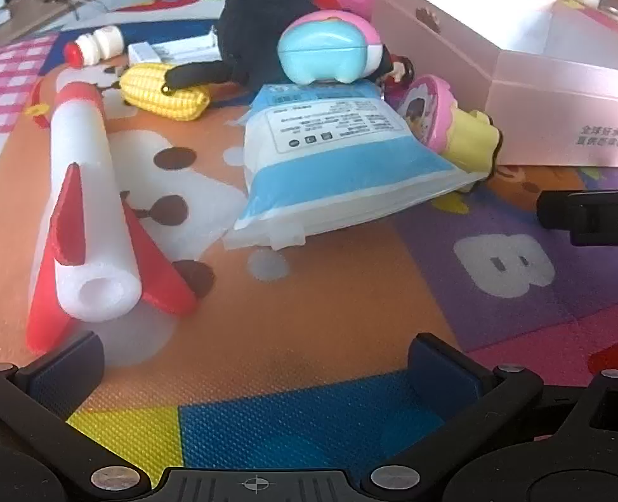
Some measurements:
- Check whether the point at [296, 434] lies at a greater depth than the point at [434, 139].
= No
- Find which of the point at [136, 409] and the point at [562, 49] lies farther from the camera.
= point at [562, 49]
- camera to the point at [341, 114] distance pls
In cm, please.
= 18.2
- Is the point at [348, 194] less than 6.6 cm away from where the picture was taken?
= No
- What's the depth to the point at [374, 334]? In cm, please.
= 16.3
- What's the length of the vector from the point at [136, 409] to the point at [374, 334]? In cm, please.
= 8.3
